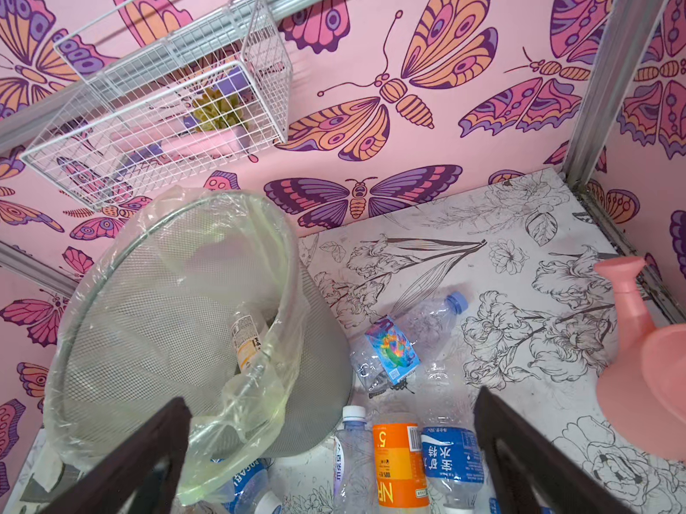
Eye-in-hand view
To be level with the pink watering can at column 668, row 377, the gripper must still advance 4.9 in.
The sideways correction needed to align the end effector with the pink watering can at column 668, row 377 is 11.7 in to the right.
